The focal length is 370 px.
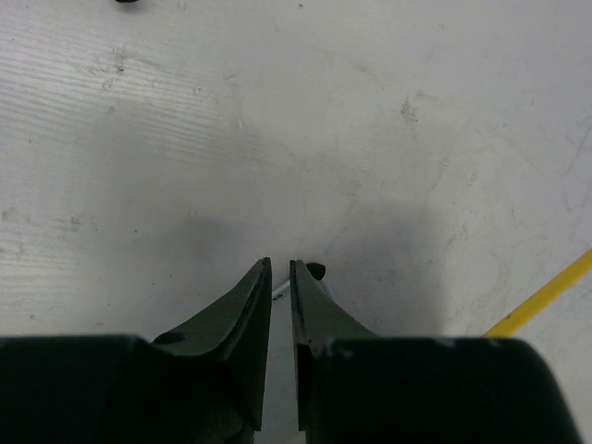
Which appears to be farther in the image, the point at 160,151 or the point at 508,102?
the point at 508,102

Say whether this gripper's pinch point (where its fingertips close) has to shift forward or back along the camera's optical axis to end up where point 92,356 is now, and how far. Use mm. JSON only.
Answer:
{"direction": "back", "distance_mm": 118}

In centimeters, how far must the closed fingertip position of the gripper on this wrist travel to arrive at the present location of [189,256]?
9.9

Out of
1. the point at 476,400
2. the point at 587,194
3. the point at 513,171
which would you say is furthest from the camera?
the point at 587,194

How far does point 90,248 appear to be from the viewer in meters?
0.203

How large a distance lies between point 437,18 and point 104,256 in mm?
276

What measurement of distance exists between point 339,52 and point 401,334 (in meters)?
0.237

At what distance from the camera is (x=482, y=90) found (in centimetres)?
29.4

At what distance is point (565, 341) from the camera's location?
447 millimetres

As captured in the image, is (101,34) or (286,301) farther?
(286,301)

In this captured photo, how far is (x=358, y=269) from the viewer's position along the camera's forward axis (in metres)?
0.286

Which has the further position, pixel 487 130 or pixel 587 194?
pixel 587 194

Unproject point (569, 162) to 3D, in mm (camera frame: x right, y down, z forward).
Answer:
(279, -65, 365)

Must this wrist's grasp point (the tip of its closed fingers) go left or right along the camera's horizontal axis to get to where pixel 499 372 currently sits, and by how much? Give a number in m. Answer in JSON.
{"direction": "right", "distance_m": 0.023}

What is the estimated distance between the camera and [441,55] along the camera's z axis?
0.270 metres

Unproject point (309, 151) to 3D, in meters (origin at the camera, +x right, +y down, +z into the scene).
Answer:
(0.010, -0.050, 0.245)

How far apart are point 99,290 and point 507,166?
342 millimetres

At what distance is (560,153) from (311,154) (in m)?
0.275

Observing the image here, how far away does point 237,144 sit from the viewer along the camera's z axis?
0.734 ft

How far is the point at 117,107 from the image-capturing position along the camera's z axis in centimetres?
19.3

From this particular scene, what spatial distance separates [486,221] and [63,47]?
0.341 m

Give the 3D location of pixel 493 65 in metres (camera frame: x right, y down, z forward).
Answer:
(0.162, -0.131, 0.293)

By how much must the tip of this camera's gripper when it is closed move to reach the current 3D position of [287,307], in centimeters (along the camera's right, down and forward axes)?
(0.0, 4.2, 11.6)

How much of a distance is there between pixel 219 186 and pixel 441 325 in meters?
0.250

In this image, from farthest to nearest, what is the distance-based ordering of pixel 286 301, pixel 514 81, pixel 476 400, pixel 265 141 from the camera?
pixel 514 81 → pixel 286 301 → pixel 265 141 → pixel 476 400

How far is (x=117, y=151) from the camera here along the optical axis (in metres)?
0.198

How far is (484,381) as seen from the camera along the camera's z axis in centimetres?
3.0
